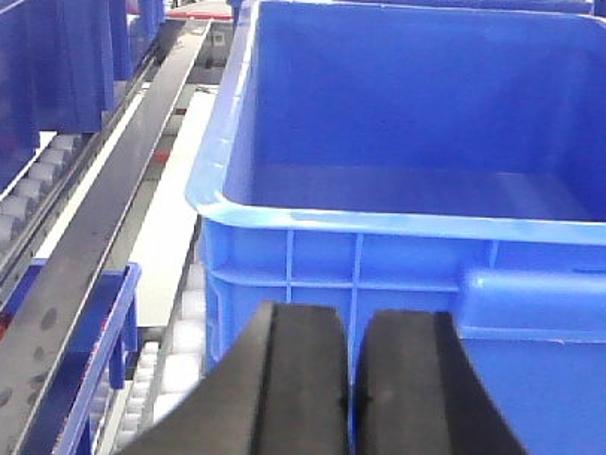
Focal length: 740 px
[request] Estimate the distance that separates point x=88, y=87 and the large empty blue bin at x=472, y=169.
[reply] Approximately 38.5 centimeters.
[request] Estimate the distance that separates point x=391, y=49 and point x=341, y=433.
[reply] Approximately 61.0 centimeters.
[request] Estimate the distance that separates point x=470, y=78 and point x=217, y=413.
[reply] Approximately 63.0 centimeters.
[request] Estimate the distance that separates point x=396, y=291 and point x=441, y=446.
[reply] Approximately 22.5 centimeters.
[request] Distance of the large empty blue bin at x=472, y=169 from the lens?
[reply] Approximately 67.4 centimeters.
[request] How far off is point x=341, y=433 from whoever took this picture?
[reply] Approximately 8.8 centimeters.
